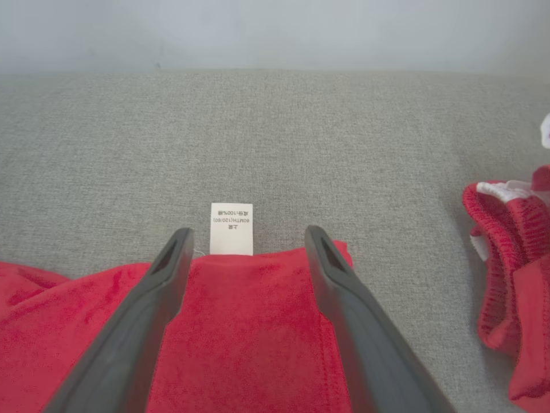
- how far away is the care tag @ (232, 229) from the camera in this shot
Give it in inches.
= 6.8
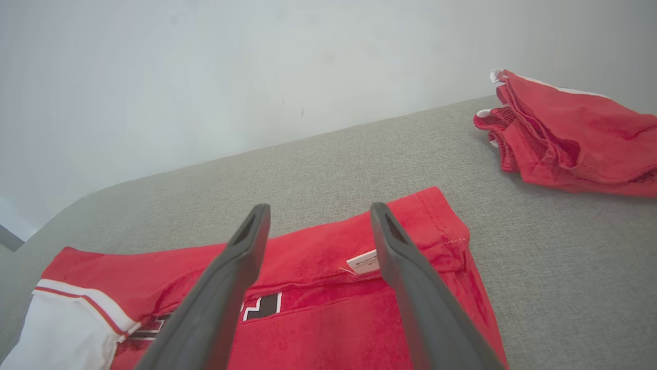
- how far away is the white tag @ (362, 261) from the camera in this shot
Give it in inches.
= 7.2
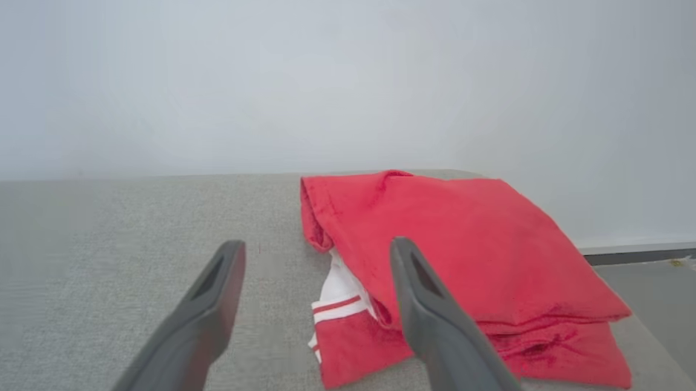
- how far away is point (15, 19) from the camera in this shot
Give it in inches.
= 16.9
